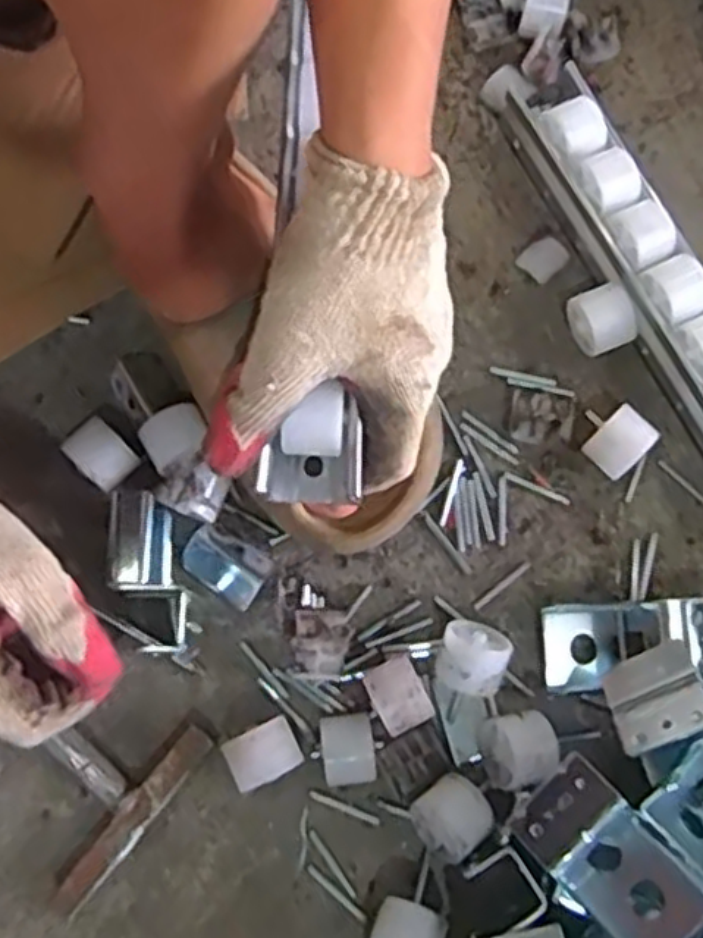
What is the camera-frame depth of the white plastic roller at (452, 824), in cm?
45.1
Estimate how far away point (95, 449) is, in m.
0.47
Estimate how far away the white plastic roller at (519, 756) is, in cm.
46.0
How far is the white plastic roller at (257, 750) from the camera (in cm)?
46.0
